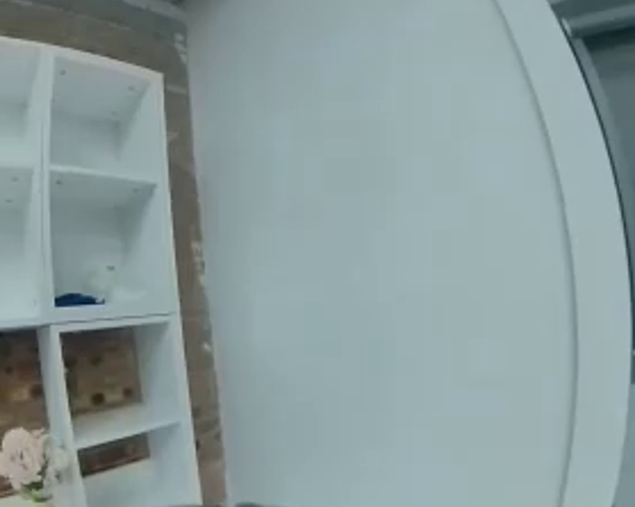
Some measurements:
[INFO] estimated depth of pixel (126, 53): 114 cm
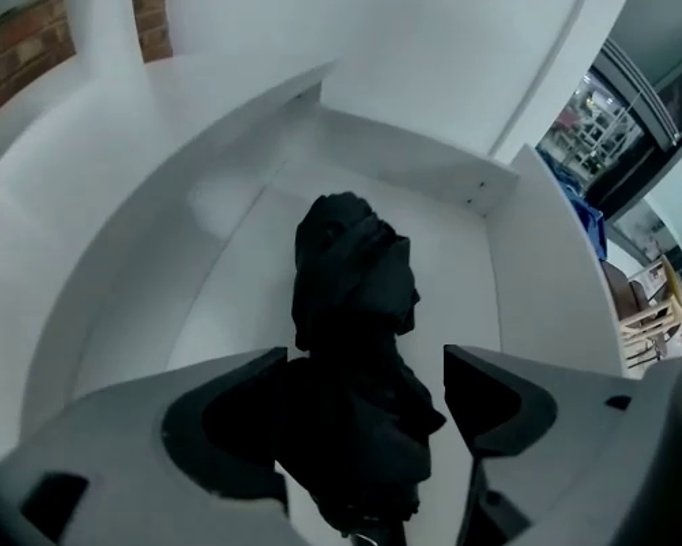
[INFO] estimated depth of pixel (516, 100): 28 cm
